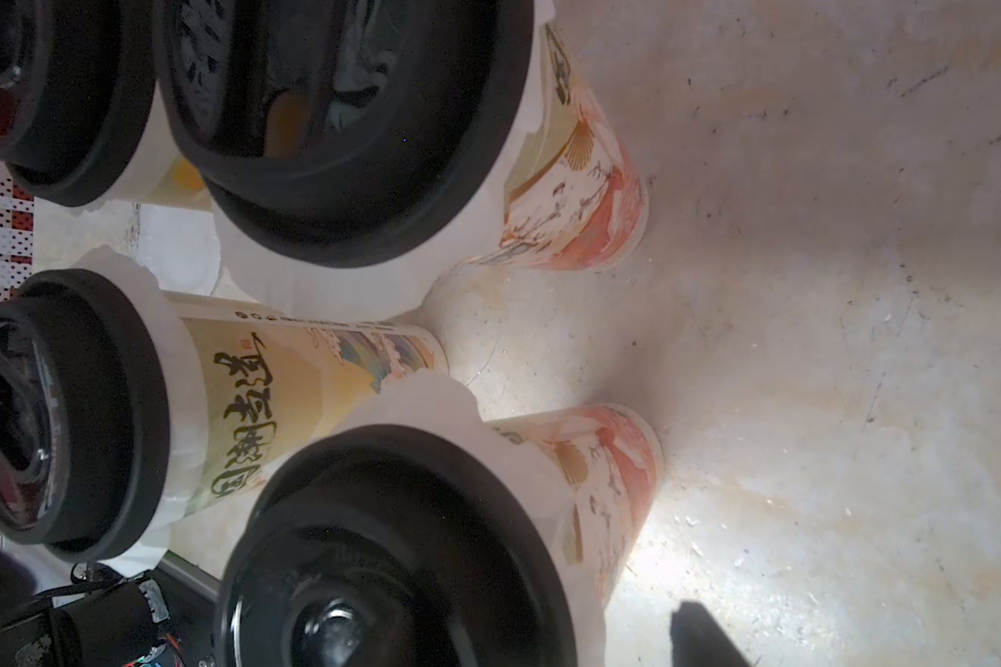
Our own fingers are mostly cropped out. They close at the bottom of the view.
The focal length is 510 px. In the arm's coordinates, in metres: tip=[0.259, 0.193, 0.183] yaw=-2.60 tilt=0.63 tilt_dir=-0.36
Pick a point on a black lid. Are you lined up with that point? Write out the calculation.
Black lid: at (344, 38)
Spot straight below the gripper: (546, 645)
Error right in the image ≈ -0.036 m
Error up in the image ≈ 0.108 m
Image right, in the arm's axes = (cos(yaw), sin(yaw)) = (cos(-2.60), sin(-2.60)) = (-0.857, -0.516)
Image up, in the arm's axes = (-sin(yaw), cos(yaw)) = (0.516, -0.857)
Move = error right * image right + error up * image up = -0.036 * (-0.857, -0.516) + 0.108 * (0.516, -0.857) = (0.087, -0.074) m
New position = tip + move = (0.259, 0.193) + (0.087, -0.074) = (0.346, 0.119) m
Distance to move = sqrt(0.087^2 + (-0.074)^2) = 0.114 m
Lined up (within 0.02 m)? 0.114 >= 0.02, so no
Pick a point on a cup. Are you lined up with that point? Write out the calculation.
Cup: at (132, 399)
Spot straight below the gripper: (546, 645)
Error right in the image ≈ -0.135 m
Error up in the image ≈ 0.040 m
Image right, in the arm's axes = (cos(yaw), sin(yaw)) = (cos(-2.60), sin(-2.60)) = (-0.857, -0.516)
Image up, in the arm's axes = (-sin(yaw), cos(yaw)) = (0.516, -0.857)
Move = error right * image right + error up * image up = -0.135 * (-0.857, -0.516) + 0.040 * (0.516, -0.857) = (0.136, 0.035) m
New position = tip + move = (0.259, 0.193) + (0.136, 0.035) = (0.395, 0.228) m
Distance to move = sqrt(0.136^2 + 0.035^2) = 0.140 m
Lined up (within 0.02 m)? 0.140 >= 0.02, so no
